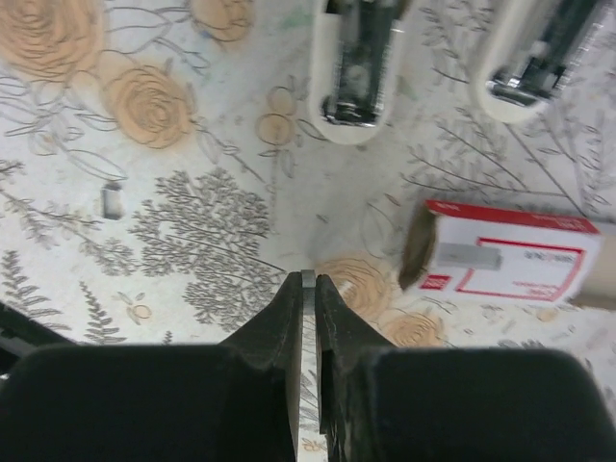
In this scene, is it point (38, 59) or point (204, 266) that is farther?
point (204, 266)

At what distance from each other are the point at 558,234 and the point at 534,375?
5.04 inches

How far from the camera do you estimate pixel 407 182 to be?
0.470ft

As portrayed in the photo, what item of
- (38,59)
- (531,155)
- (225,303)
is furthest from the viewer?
(225,303)

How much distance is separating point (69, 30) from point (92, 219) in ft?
0.22

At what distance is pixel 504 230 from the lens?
0.444 ft

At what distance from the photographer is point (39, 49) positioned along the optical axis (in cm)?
11.8

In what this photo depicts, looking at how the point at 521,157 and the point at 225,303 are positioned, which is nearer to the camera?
the point at 521,157

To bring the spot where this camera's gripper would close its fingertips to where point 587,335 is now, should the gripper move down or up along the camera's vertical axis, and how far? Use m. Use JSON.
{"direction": "down", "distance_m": 0.031}

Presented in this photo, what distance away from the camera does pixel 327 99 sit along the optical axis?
120mm

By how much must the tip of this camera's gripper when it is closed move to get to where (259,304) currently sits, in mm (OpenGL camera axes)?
(-23, -12, -19)

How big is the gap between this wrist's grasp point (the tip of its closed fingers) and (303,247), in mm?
15

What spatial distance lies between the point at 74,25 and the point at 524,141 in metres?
0.16

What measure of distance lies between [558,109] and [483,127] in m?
0.03

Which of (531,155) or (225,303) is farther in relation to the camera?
(225,303)

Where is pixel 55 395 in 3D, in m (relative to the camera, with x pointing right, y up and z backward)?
(-0.022, -0.014, -0.031)

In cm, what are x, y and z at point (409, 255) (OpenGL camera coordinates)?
(4.0, -0.8, -15.3)

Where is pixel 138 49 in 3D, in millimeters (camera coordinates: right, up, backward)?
(-55, 59, -119)

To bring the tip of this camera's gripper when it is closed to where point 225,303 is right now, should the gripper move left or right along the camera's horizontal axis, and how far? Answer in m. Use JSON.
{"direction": "left", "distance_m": 0.037}

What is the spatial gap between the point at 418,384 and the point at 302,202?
11.7 cm

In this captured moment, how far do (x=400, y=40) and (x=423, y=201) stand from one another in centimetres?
5.5

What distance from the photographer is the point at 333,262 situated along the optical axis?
6.27 inches

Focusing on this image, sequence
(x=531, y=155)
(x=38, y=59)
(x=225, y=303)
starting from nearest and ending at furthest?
(x=38, y=59), (x=531, y=155), (x=225, y=303)

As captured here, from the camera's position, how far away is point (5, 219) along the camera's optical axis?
0.477 feet

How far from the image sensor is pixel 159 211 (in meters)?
0.15

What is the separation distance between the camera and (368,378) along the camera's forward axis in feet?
0.11

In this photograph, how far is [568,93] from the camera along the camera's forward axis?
0.13m
